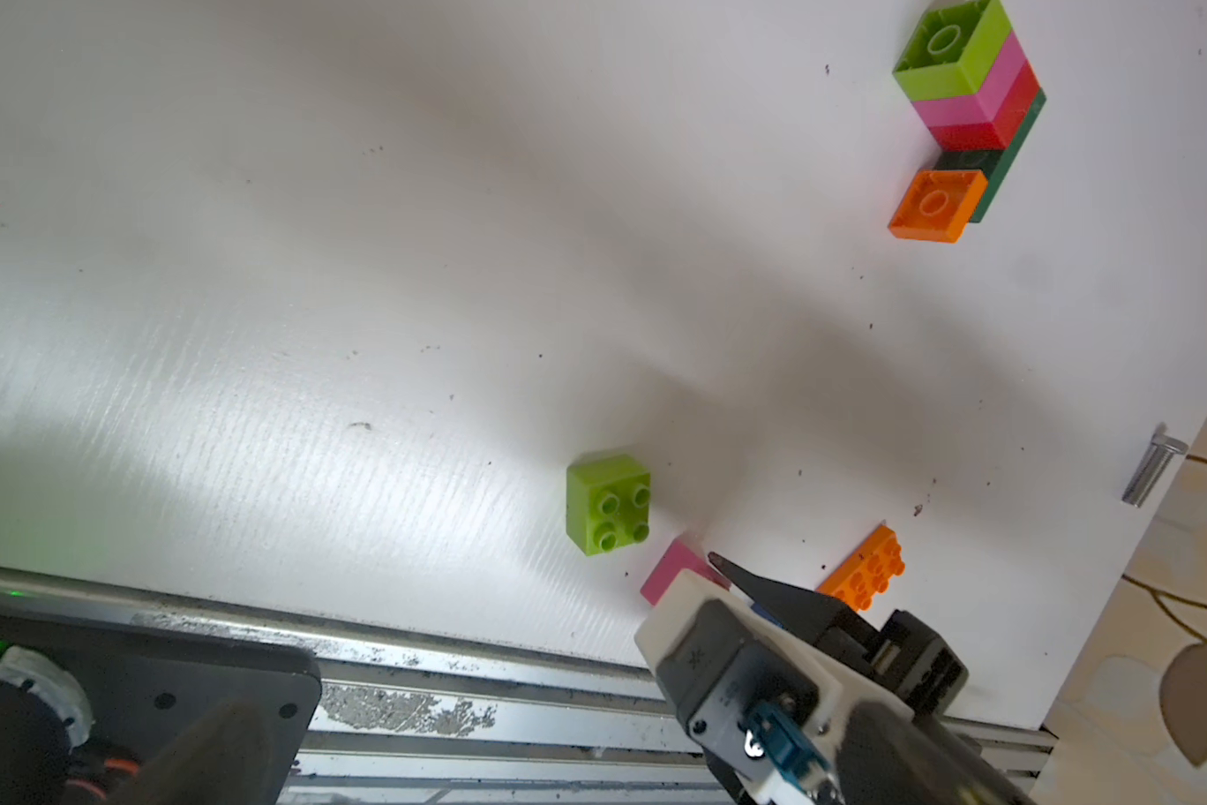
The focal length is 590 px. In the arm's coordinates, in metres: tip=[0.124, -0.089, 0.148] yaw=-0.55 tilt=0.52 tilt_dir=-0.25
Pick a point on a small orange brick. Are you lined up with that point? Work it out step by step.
Small orange brick: at (940, 198)
Spot straight below the gripper: (366, 433)
Gap right in the image ≈ 0.280 m
Gap up in the image ≈ 0.072 m
Image right, in the arm's axes = (cos(yaw), sin(yaw)) = (cos(-0.55), sin(-0.55)) = (0.853, -0.523)
Image up, in the arm's axes = (-sin(yaw), cos(yaw)) = (0.523, 0.853)
Move = gap right × image right + gap up × image up = 0.280 × (0.853, -0.523) + 0.072 × (0.523, 0.853) = (0.276, -0.085) m
New position = tip + move = (0.124, -0.089) + (0.276, -0.085) = (0.400, -0.174) m
Distance to move = √(0.276² + (-0.085)²) = 0.289 m
Lined up (within 0.02 m)? 0.289 ≥ 0.02, so no
